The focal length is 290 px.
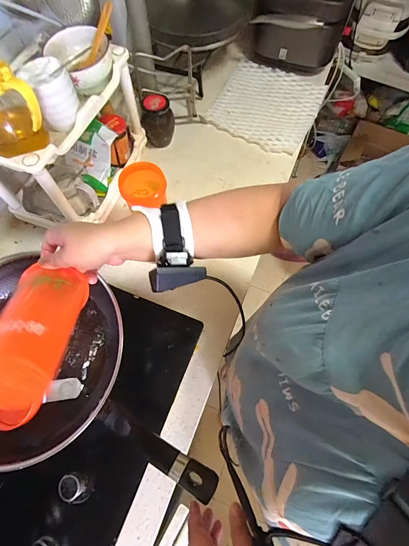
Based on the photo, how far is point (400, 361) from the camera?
20.2 cm

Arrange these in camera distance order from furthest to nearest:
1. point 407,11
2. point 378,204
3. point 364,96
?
1. point 364,96
2. point 407,11
3. point 378,204

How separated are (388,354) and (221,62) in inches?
42.38

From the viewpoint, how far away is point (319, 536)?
22.5 cm

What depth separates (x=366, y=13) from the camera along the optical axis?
4.038 feet

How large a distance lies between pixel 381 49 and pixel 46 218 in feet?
5.441

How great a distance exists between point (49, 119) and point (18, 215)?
26.0 cm

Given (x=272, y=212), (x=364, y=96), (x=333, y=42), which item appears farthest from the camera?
(x=364, y=96)

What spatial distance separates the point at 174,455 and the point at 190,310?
29.3 centimetres

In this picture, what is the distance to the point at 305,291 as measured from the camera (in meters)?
0.300

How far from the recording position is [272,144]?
0.816 metres

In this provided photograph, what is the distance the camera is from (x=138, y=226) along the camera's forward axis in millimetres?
361

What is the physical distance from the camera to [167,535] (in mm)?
545

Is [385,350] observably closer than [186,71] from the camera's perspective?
Yes

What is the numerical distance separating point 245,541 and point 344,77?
1.693 metres

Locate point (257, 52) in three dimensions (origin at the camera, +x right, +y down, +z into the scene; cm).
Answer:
(16.6, -68.9, 91.4)

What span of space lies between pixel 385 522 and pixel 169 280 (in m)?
0.280

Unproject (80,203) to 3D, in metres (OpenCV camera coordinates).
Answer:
(-0.284, -0.159, 0.670)

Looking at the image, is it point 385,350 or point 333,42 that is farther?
point 333,42

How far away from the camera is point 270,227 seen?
0.368 meters

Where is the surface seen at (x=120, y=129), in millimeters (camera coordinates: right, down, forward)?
(-198, -337, 687)

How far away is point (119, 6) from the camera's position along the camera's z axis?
2.555 feet

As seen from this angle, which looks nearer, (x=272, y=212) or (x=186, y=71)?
(x=272, y=212)
